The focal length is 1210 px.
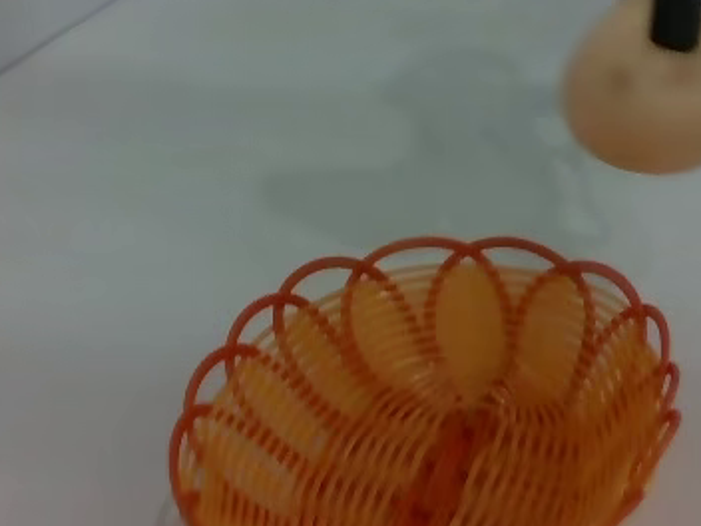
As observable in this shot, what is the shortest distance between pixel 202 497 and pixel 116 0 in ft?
1.802

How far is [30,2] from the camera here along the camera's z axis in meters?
0.707

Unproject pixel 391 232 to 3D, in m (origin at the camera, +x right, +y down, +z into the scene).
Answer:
(0.018, -0.013, 0.526)

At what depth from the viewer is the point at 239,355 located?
0.366 m

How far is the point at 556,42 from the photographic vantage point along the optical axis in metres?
0.725

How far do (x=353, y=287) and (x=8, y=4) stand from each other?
0.379m

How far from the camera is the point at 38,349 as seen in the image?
0.454 meters

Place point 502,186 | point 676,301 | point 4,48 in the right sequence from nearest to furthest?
point 676,301 < point 502,186 < point 4,48

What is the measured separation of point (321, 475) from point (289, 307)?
0.058m

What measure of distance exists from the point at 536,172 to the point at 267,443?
0.860ft

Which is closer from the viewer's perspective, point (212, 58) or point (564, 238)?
point (564, 238)

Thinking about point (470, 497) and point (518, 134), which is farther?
point (518, 134)

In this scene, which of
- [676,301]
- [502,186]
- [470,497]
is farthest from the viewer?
[502,186]

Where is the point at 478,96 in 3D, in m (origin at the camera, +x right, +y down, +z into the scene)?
(0.070, -0.090, 0.656)

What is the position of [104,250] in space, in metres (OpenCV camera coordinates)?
(-0.105, -0.006, 0.517)

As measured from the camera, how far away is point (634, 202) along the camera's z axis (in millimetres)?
548

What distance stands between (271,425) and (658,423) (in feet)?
0.367

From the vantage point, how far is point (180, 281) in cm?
49.3

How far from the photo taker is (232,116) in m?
0.637

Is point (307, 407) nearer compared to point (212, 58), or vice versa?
point (307, 407)

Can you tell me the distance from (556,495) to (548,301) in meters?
0.078

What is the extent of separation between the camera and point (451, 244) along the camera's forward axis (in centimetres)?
41.5

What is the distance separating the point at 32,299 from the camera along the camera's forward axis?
1.585 feet
